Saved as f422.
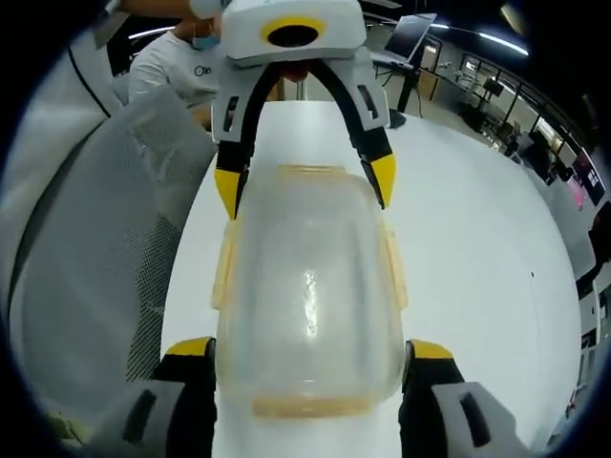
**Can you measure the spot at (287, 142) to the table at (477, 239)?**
My estimate is 34.9 cm.

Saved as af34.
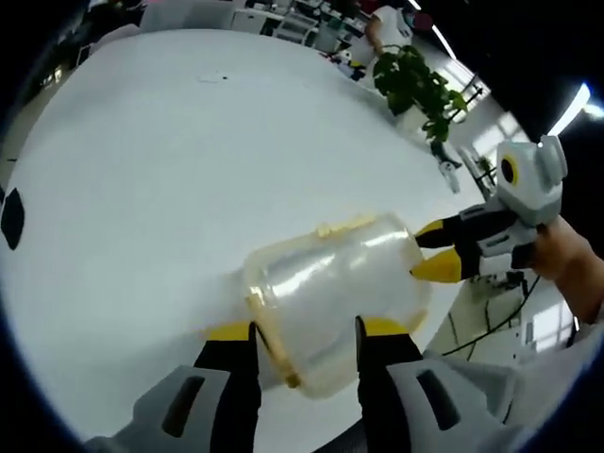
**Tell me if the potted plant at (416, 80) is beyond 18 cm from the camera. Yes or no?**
yes

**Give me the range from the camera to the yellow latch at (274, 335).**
10.0 cm or so.

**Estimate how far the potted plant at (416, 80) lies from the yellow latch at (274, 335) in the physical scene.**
Around 67.6 cm.

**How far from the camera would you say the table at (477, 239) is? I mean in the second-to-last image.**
22.7 cm from the camera.

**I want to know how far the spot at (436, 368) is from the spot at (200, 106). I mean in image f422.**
Looks like 82.9 cm.

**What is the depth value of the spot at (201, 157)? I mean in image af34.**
20.5 cm or so.

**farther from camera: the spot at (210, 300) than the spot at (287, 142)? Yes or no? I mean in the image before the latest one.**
no

